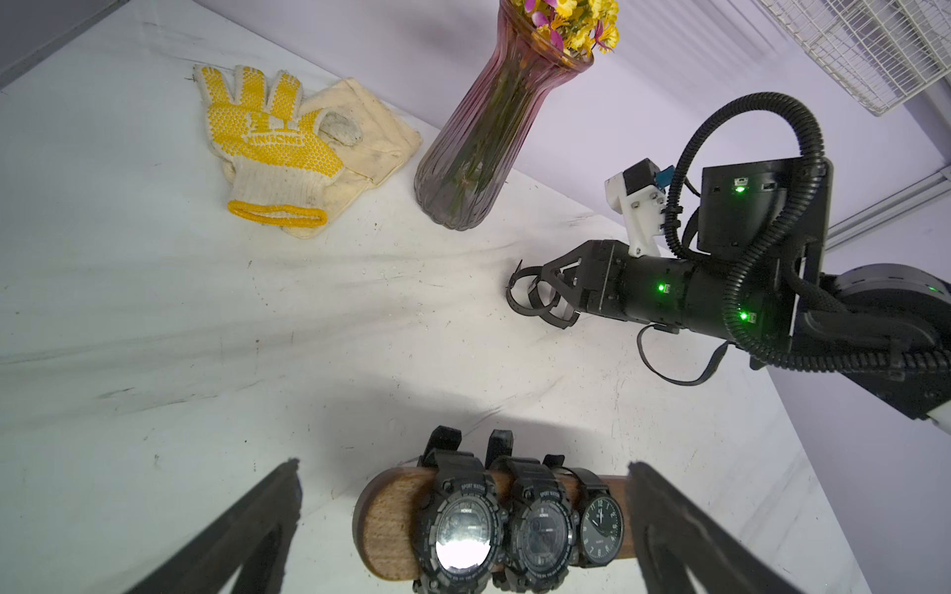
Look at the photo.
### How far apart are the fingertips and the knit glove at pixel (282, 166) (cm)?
roughly 32.7 centimeters

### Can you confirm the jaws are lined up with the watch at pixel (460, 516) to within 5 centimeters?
no

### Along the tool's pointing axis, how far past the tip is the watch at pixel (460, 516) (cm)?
roughly 4.8 centimeters

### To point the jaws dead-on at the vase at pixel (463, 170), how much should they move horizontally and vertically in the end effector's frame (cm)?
0.4 centimeters to the left, 3.5 centimeters up

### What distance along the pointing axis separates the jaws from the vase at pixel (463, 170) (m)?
roughly 0.323 meters

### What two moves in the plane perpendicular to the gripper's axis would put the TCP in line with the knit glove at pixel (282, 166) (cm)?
17.6 centimeters to the left, 4.5 centimeters up

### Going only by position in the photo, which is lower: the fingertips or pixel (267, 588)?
pixel (267, 588)

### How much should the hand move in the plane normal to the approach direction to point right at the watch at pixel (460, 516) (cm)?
0.4 centimeters to the left, 9.4 centimeters down

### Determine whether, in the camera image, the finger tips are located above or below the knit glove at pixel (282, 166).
below

